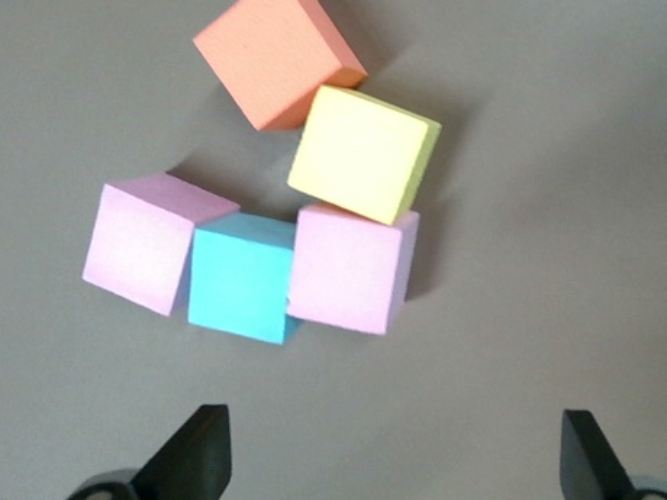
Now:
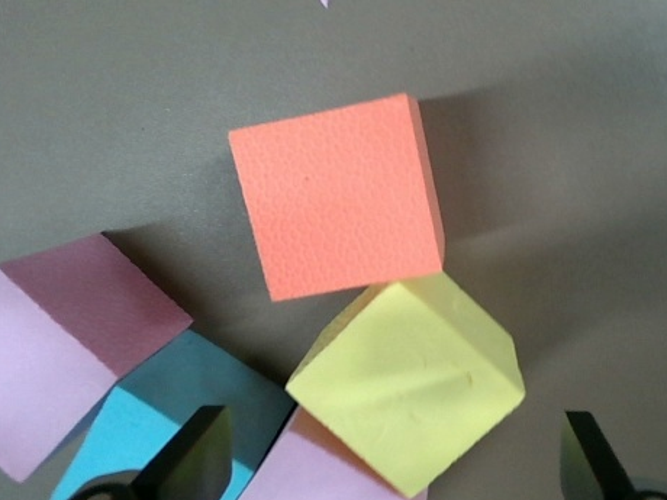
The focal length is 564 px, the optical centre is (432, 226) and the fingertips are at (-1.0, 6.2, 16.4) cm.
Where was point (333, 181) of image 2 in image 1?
[259, 40]
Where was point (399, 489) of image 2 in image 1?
[381, 220]
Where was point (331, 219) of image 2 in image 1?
[267, 63]
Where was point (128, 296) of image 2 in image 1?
[192, 195]
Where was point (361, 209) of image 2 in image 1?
[281, 49]
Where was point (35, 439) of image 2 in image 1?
[165, 284]
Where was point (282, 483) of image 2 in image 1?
[311, 249]
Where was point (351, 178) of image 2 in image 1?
[268, 34]
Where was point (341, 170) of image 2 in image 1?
[260, 32]
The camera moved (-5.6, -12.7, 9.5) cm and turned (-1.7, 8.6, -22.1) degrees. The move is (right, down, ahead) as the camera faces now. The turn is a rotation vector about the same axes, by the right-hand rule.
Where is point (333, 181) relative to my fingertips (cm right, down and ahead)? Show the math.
Same point in image 1: (259, 40)
Lens distortion: small
Corrected for the turn = (259, 40) rotated by (1.7, -8.6, 22.1) degrees = (254, -60)
Parallax in y = -60 - 181 = -241 px
Pixels from centre = -60 - 226 = -286 px
Depth = (focal length * move down - pixels from centre * move ahead) / parallax = (564 * (-12.7) - (-286) * 9.5) / (-241) = (-7162.8 - (-2717)) / (-241) = -4445.8 / (-241) = 18.4 cm
Right of the camera = (x - centre x) * depth / focal length = (333 - 432) * 18.4 / 564 = -3.2 cm
Down from the camera = (y - centre y) * depth / focal length = (181 - 226) * 18.4 / 564 = -1.5 cm
Offset = (right, down, depth) - fingertips = (-3.2, -1.5, 18.4) - (-1.0, 6.2, 16.4) = (-2.2, -7.7, 2.0) cm
Between the fingers? no
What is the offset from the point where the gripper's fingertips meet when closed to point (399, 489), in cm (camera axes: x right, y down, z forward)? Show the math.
Same point in image 1: (381, 220)
Lens distortion: small
Corrected for the turn = (381, 220) rotated by (1.7, -8.6, 22.1) degrees = (305, 168)
Parallax in y = 168 - 489 = -321 px
Pixels from centre = 168 - 226 = -58 px
Depth = (focal length * move down - pixels from centre * move ahead) / parallax = (564 * (-12.7) - (-58) * 9.5) / (-321) = (-7162.8 - (-551)) / (-321) = -6611.8 / (-321) = 20.6 cm
Right of the camera = (x - centre x) * depth / focal length = (399 - 432) * 20.6 / 564 = -1.2 cm
Down from the camera = (y - centre y) * depth / focal length = (489 - 226) * 20.6 / 564 = 9.6 cm
Offset = (right, down, depth) - fingertips = (-1.2, 9.6, 20.6) - (-1.0, 6.2, 16.4) = (-0.2, 3.4, 4.2) cm
Between the fingers? no
